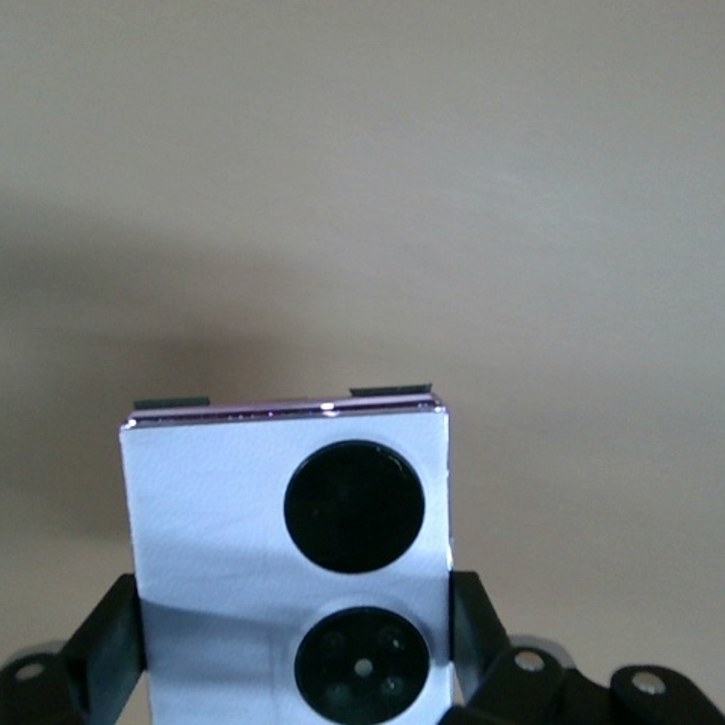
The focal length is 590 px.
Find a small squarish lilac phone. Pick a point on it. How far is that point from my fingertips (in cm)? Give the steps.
Where the fingertips would meet: at (301, 590), depth ≈ 16.4 cm
Small squarish lilac phone: at (290, 529), depth ≈ 13.3 cm
Ahead = object depth − fingertip depth = 13.3 − 16.4 = -3.1 cm
Right of the fingertips ≈ 0.0 cm
Down from the fingertips ≈ -2.6 cm
Straight-line distance = √(ahead² + right² + down²) = √((-3.1)² + 0.0² + (-2.6)²) = 4.0 cm
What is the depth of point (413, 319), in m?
0.252
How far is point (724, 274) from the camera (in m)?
0.265
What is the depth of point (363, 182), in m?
0.237
